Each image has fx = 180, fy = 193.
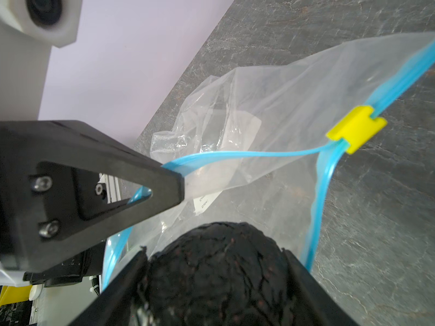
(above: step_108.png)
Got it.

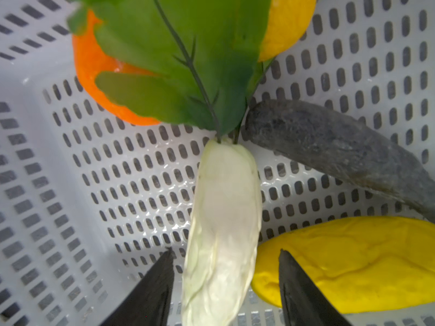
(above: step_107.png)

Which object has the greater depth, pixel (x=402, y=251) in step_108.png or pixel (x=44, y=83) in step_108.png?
pixel (x=402, y=251) in step_108.png
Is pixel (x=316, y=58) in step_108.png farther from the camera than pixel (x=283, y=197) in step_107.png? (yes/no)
Yes.
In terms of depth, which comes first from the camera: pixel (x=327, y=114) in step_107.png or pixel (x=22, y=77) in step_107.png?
pixel (x=327, y=114) in step_107.png
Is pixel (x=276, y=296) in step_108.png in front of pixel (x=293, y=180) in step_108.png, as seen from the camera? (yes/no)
Yes.
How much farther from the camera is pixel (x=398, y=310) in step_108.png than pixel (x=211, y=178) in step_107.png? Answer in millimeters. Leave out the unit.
64
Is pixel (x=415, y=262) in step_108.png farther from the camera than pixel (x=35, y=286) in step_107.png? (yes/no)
Yes.
